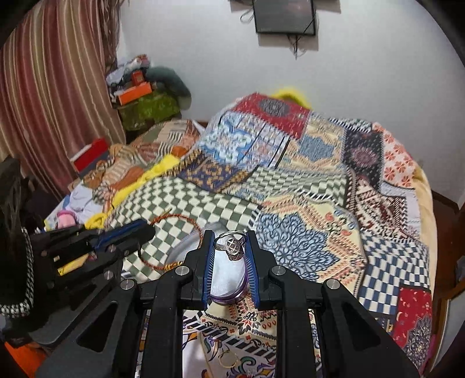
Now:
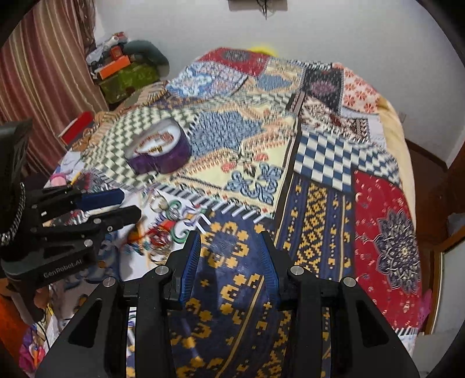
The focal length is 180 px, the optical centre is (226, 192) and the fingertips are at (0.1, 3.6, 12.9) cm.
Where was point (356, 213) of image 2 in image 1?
[394, 332]
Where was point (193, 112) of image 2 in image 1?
[246, 209]
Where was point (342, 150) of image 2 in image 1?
[395, 268]
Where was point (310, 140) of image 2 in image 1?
[374, 267]
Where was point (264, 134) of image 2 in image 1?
[336, 266]
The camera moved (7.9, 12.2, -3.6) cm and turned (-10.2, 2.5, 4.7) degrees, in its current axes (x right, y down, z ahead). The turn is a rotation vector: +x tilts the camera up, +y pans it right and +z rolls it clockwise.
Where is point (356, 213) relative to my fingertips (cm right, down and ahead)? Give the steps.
Match in image 1: (394, 332)
Lens distortion: too large to triangulate
Depth: about 16.8 cm
Right of the camera: about 15.2 cm
Down from the camera: about 2.4 cm
From the fingertips = (right, down, depth) - fingertips = (15.2, 2.4, 16.8) - (0.1, 3.6, 12.9) = (15.1, -1.2, 3.9) cm
Would the fingertips close on that exact spot? no
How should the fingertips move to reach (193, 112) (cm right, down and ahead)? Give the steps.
Match in image 1: (246, 209)
Lens distortion: too large to triangulate
Depth: about 30.0 cm
Right of the camera: about -5.9 cm
Down from the camera: about -14.4 cm
From the fingertips = (right, down, depth) - fingertips = (-5.9, -14.4, 30.0) - (0.1, 3.6, 12.9) = (-6.0, -18.0, 17.1) cm
Would the fingertips close on that exact spot? no
